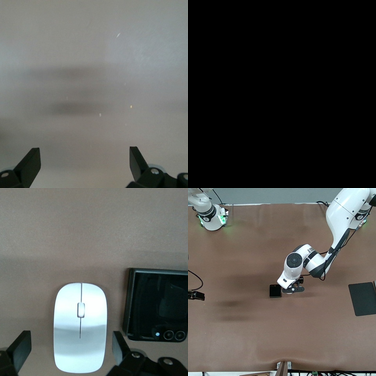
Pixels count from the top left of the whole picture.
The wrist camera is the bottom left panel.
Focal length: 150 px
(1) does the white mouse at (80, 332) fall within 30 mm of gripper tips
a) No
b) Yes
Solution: b
